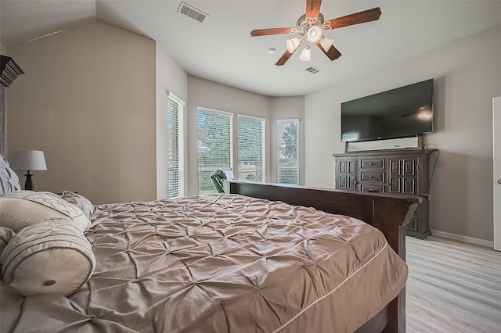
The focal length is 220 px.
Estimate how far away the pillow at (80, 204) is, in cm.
155.6
